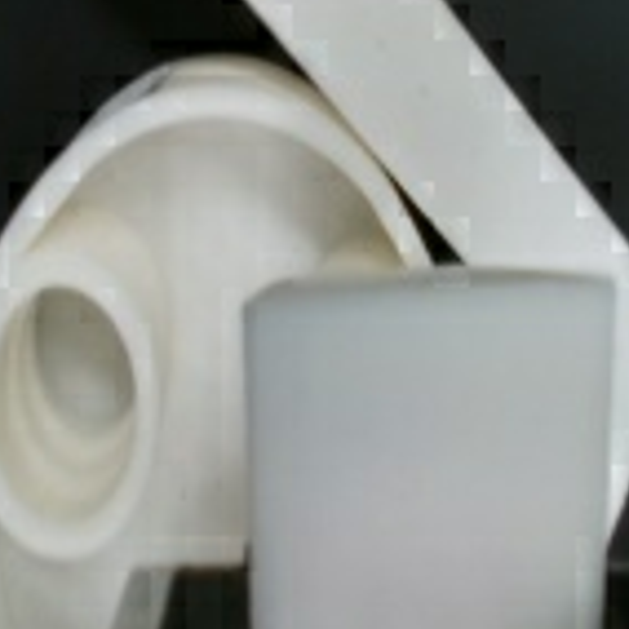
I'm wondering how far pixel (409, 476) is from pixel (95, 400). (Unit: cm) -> 9.4 cm
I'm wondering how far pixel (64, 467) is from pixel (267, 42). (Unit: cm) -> 6.5 cm
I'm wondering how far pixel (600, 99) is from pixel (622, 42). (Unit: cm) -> 0.9 cm
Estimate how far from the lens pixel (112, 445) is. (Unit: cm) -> 15.2 cm
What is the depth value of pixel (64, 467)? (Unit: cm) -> 15.0 cm
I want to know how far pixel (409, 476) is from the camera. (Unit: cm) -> 7.8 cm
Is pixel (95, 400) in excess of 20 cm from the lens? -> no
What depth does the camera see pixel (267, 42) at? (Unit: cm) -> 15.2 cm
